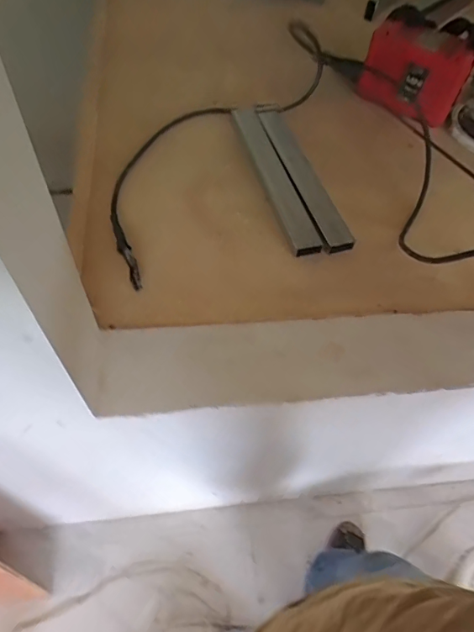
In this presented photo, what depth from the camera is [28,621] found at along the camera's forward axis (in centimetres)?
117.3

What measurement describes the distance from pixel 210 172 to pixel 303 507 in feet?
3.214

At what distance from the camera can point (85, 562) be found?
1.253m

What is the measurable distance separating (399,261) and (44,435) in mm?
655

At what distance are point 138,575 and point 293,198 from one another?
1.049m

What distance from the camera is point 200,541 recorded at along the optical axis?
4.273ft

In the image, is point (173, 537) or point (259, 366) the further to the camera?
point (173, 537)

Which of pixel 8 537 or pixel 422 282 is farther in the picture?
pixel 8 537

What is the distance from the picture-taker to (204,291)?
2.611 feet

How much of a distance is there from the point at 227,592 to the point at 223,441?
2.116ft

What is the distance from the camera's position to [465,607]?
34.7 cm

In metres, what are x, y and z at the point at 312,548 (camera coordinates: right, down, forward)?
(0.212, 0.655, 1.322)

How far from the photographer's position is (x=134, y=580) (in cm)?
124.4

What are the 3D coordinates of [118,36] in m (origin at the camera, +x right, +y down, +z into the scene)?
(-0.318, -0.747, 1.254)

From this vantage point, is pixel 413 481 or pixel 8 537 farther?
pixel 413 481

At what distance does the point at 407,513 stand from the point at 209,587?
620 millimetres

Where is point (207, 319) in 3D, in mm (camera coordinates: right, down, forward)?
(-49, 6, 766)

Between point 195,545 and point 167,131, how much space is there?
3.517ft

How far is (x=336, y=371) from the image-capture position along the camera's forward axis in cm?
71.5

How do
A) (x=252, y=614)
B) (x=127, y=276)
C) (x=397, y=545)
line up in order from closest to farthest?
(x=127, y=276)
(x=252, y=614)
(x=397, y=545)

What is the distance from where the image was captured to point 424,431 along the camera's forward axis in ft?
3.309

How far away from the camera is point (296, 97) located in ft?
3.507

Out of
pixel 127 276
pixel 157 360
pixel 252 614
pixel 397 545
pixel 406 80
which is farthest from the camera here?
pixel 397 545
